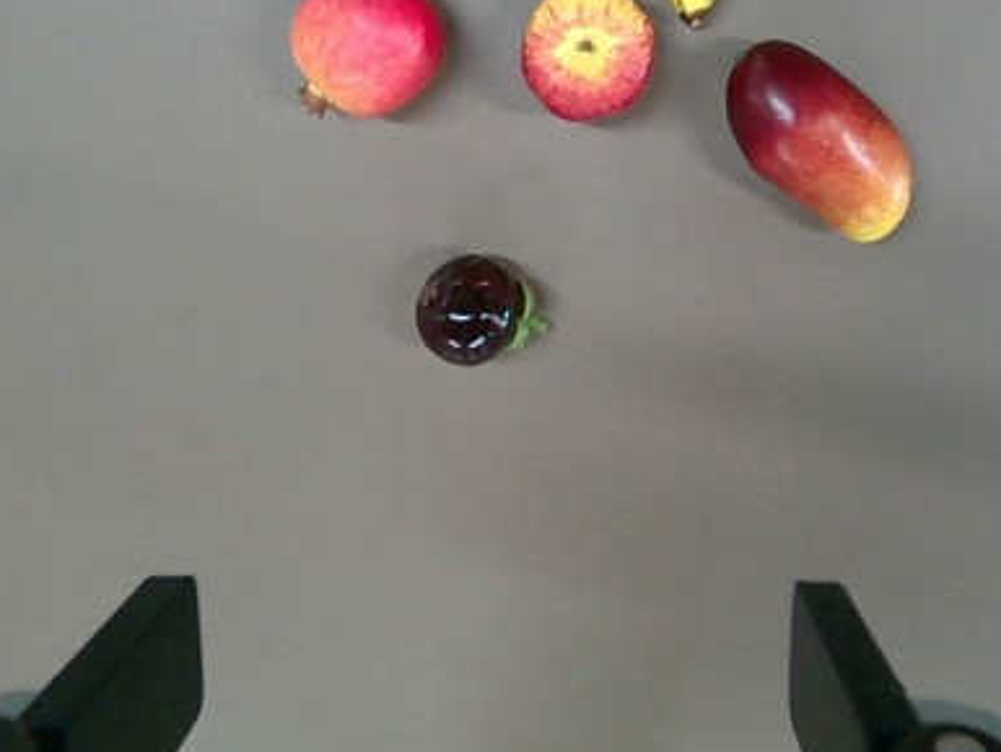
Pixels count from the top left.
[request] If you flipped this picture across its vertical axis, on which side of the small dark round fruit @ (478, 315) would the larger plain red fruit @ (812, 133) be: left or right?
[reply] left
[request] To widen the gap between the small dark round fruit @ (478, 315) and the larger plain red fruit @ (812, 133) by moving only the small dark round fruit @ (478, 315), should it be shoved right or left in the image?
[reply] left
